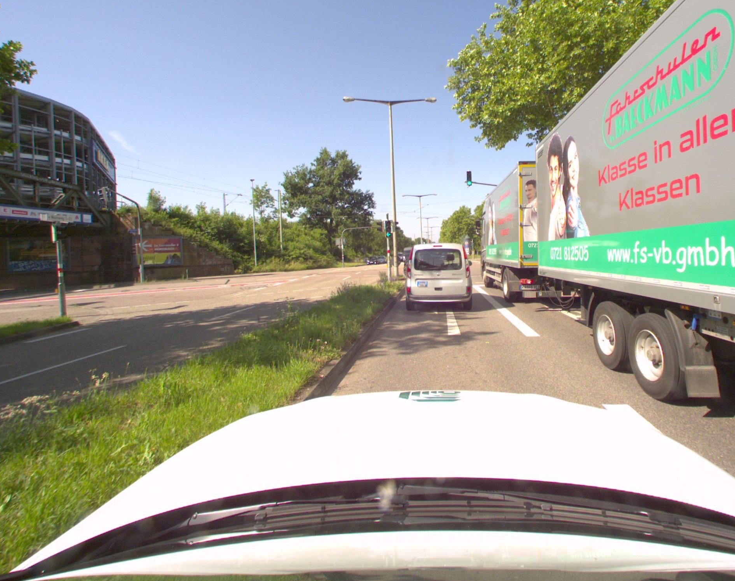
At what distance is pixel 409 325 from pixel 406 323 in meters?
0.18

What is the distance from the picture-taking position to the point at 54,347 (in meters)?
9.05

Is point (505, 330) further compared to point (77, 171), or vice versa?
point (77, 171)

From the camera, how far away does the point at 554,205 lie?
615cm

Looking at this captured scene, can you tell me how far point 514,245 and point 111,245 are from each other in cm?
3959

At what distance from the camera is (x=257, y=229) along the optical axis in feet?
164

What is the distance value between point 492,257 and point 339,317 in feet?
26.9

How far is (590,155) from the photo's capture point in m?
4.49

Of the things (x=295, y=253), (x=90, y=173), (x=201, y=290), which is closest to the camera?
(x=201, y=290)

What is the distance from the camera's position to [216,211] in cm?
4773

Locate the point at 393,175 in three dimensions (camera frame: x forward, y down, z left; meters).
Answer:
(21.09, -6.45, -1.59)

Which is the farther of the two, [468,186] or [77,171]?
[77,171]

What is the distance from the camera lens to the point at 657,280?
328cm

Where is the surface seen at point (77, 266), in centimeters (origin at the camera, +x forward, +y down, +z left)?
(3757, -236, 2499)

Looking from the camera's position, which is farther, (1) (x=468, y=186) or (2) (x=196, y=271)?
(2) (x=196, y=271)

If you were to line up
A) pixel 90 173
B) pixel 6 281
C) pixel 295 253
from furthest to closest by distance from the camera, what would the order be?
pixel 90 173, pixel 295 253, pixel 6 281

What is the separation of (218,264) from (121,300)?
21.5 metres

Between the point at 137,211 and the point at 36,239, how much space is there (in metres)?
7.33

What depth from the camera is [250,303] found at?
585 inches

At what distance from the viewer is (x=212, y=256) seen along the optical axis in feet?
137

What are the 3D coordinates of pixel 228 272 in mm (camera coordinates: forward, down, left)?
(42267, -2004, 14148)

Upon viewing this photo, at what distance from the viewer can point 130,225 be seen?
38.8 metres

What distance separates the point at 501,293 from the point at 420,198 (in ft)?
147
